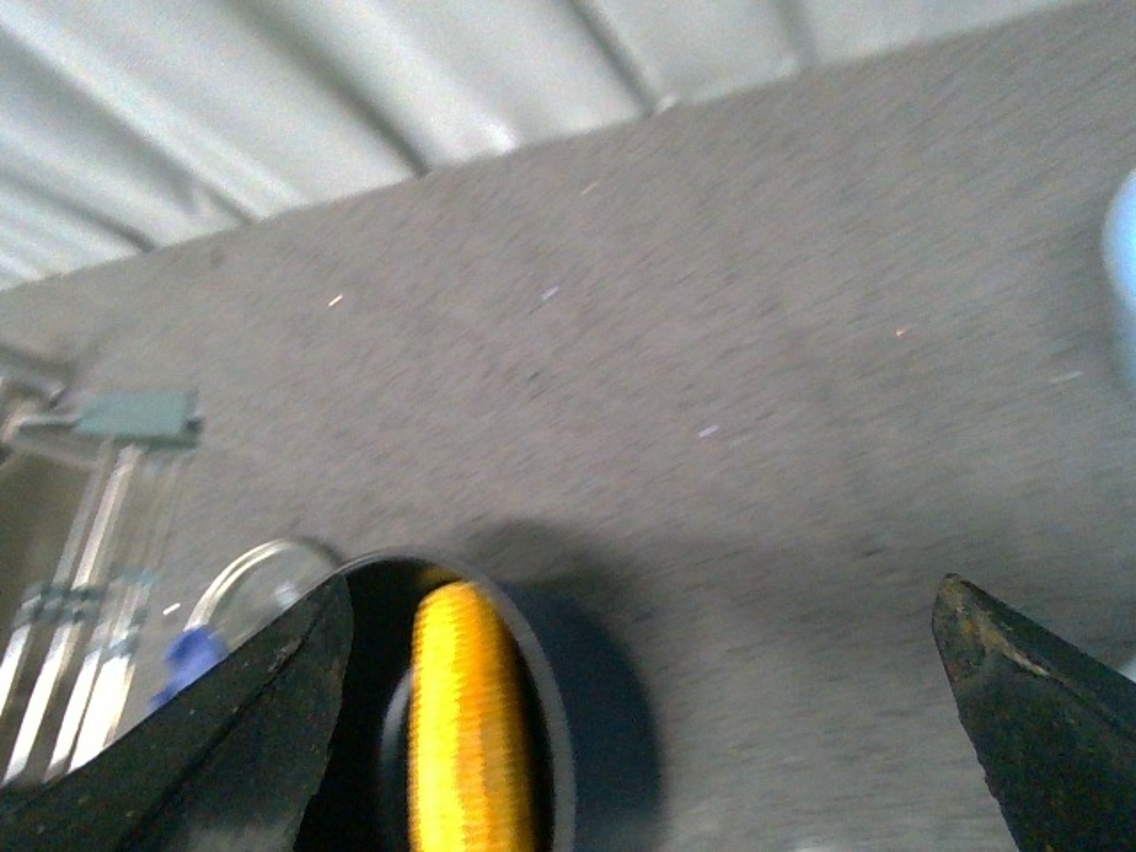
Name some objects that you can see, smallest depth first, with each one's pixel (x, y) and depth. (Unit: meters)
1. yellow corn cob: [471, 790]; 0.256 m
2. metal dish rack: [86, 510]; 0.603 m

